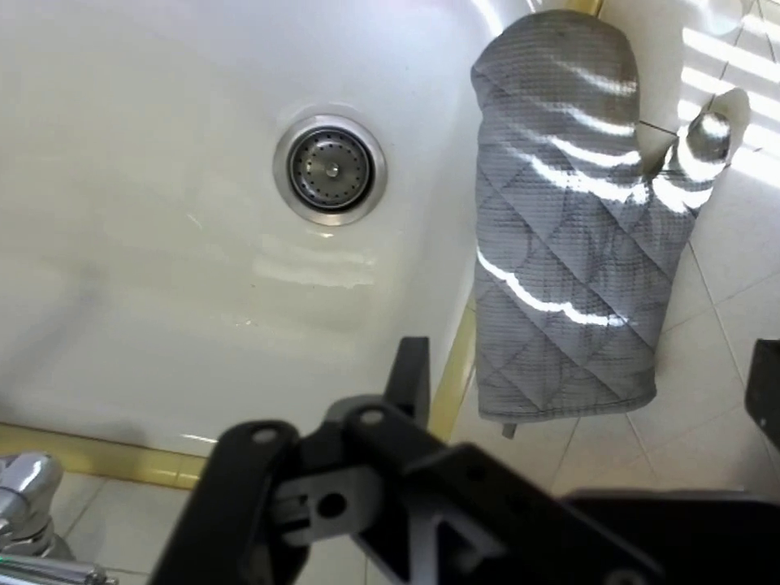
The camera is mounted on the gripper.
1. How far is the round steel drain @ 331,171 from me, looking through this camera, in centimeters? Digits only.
61.6
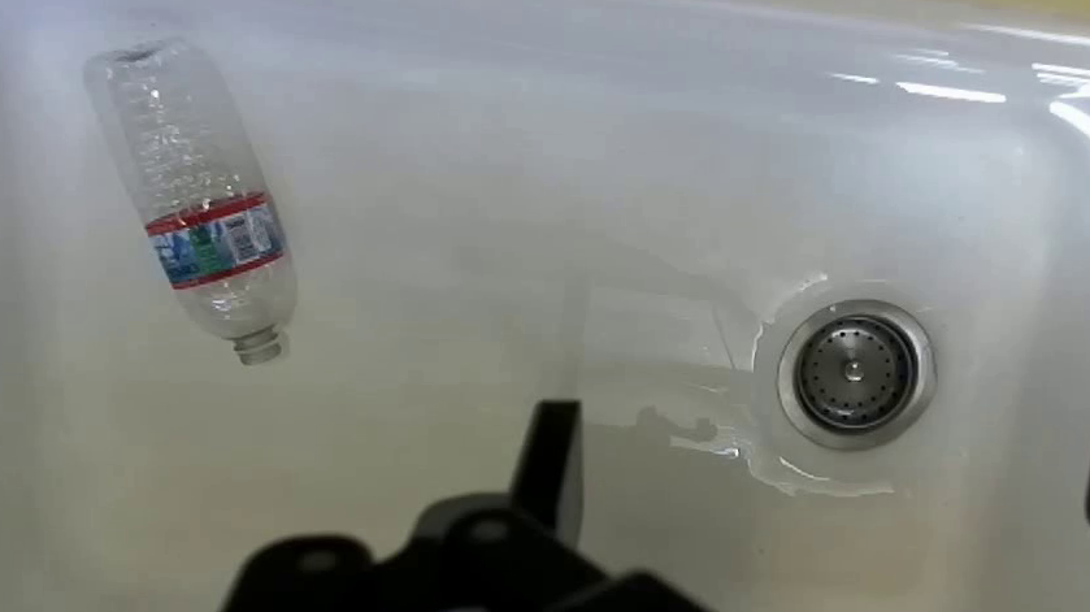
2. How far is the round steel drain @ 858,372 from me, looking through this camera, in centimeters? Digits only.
67.3
